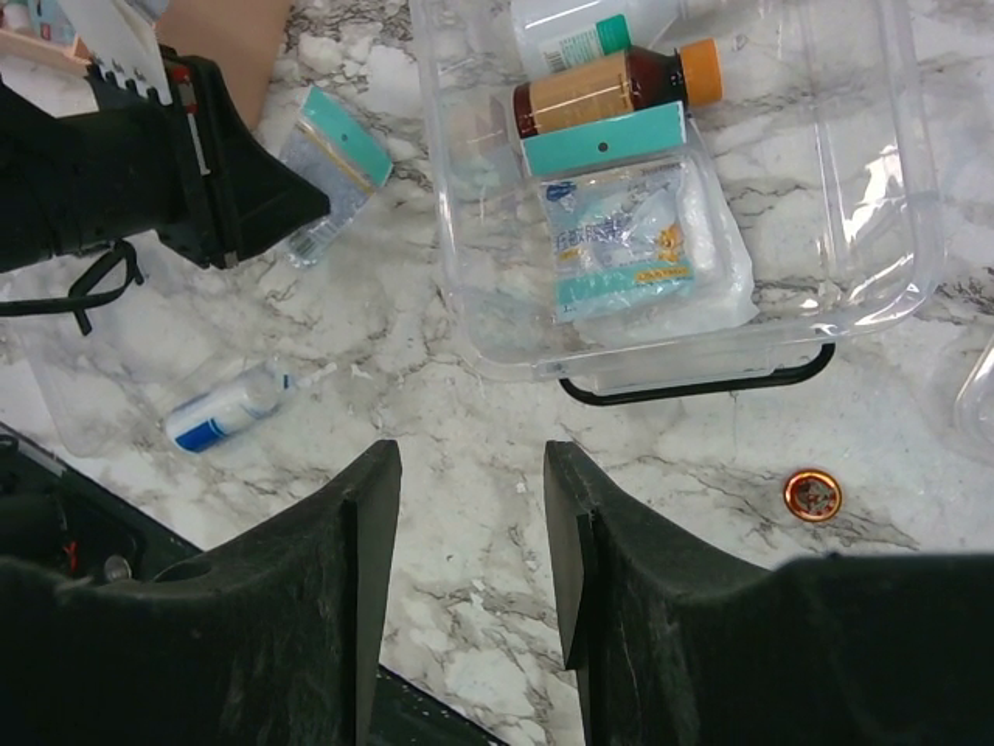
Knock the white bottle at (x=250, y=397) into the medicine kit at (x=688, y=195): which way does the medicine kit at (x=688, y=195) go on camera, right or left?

right

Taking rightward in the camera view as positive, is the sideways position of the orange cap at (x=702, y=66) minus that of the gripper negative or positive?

positive

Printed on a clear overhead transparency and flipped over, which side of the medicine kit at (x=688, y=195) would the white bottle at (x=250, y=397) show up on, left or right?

right

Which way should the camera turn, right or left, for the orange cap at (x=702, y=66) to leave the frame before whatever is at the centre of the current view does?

left

